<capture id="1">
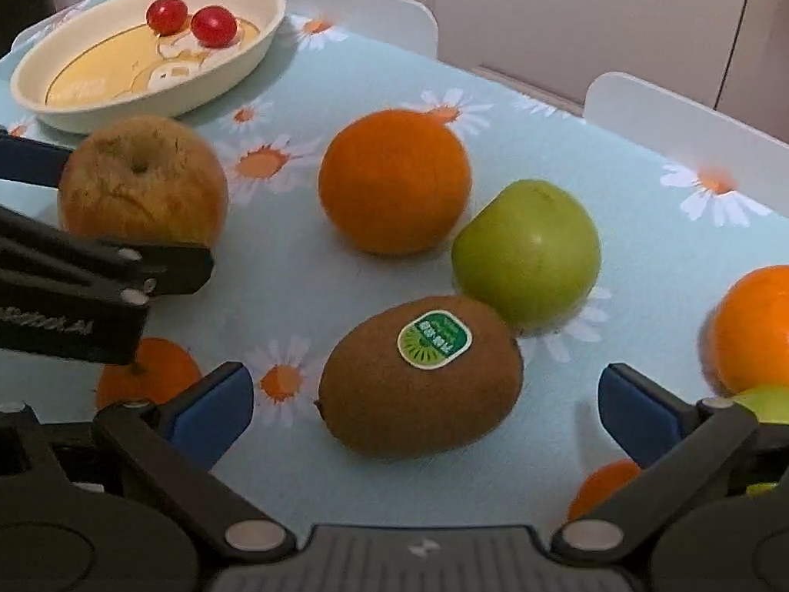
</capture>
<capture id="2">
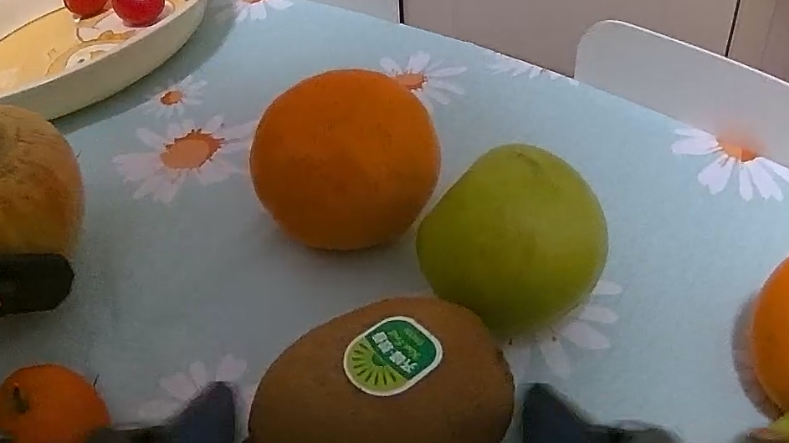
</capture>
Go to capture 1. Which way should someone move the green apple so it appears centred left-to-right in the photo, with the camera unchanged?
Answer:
left
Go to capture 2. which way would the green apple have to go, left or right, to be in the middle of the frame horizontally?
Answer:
left
